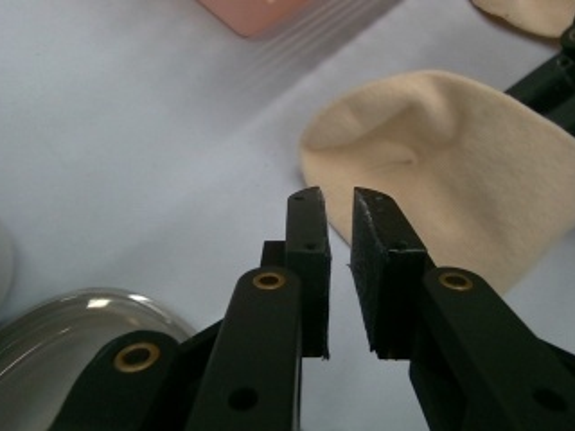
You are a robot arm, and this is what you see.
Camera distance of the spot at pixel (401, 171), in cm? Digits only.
14.1
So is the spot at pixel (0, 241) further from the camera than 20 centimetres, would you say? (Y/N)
N
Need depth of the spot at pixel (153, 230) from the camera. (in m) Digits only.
0.139
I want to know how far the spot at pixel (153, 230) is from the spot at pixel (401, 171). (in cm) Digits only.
9.1
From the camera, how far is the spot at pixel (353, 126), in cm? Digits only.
13.1
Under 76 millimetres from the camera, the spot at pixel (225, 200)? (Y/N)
N
